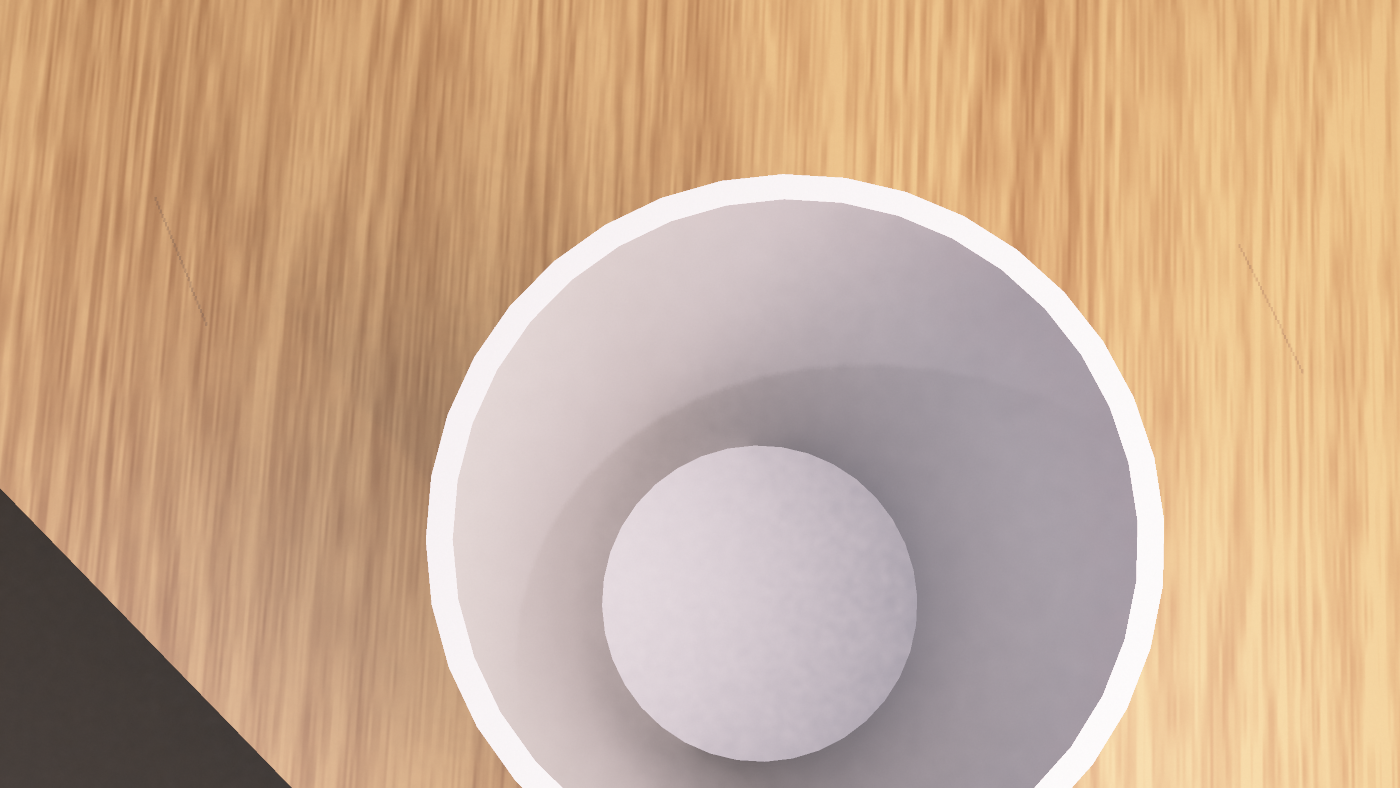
1. Estimate how far from the lens the cup seen at [795, 506] is. Use millimeters. Roughly is fine. Answer in a sentence.
The photo places the cup seen at [795, 506] at a depth of 332 millimetres.
2. Estimate how far from the lens the spot at pixel [954, 530] is. Use millimeters. Roughly is fine. Answer in a sentence.
The photo places the spot at pixel [954, 530] at a depth of 301 millimetres.
3. Estimate how far from the lens the spot at pixel [476, 411] is. Use millimeters. Roughly is fine. Answer in a sentence.
The photo places the spot at pixel [476, 411] at a depth of 226 millimetres.
4. Estimate how far from the lens the spot at pixel [680, 746] is. Use millimeters. Roughly is fine. Answer in a sentence.
The photo places the spot at pixel [680, 746] at a depth of 317 millimetres.
